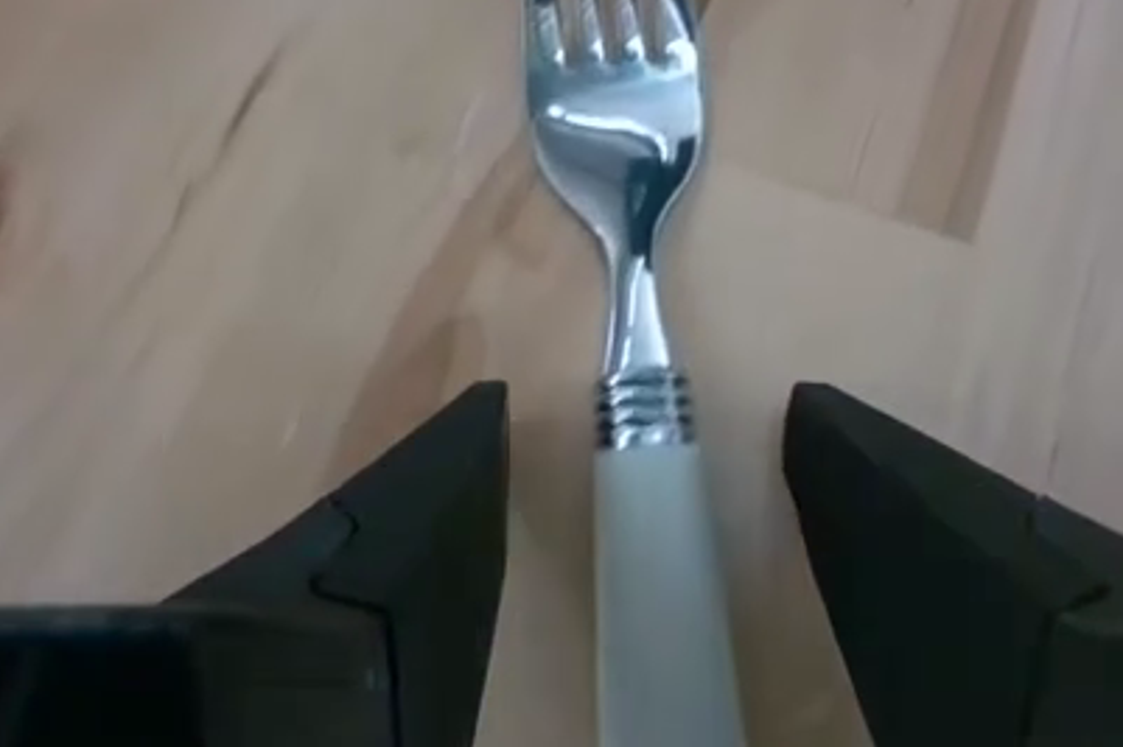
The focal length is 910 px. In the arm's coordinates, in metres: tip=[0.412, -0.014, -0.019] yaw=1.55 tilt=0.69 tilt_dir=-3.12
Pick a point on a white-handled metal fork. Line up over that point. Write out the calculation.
White-handled metal fork: at (637, 283)
Going straight down, the gripper lands at: (657, 421)
Gap right in the image ≈ -0.002 m
Gap up in the image ≈ 0.012 m
Image right, in the arm's axes = (cos(yaw), sin(yaw)) = (cos(1.55), sin(1.55)) = (0.021, 1.000)
Image up, in the arm's axes = (-sin(yaw), cos(yaw)) = (-1.000, 0.021)
Move = gap right × image right + gap up × image up = -0.002 × (0.021, 1.000) + 0.012 × (-1.000, 0.021) = (-0.012, -0.002) m
New position = tip + move = (0.412, -0.014) + (-0.012, -0.002) = (0.400, -0.016) m
Distance to move = √((-0.012)² + (-0.002)²) = 0.012 m
Lined up to begin with (within 0.02 m)? 0.012 < 0.02, so yes
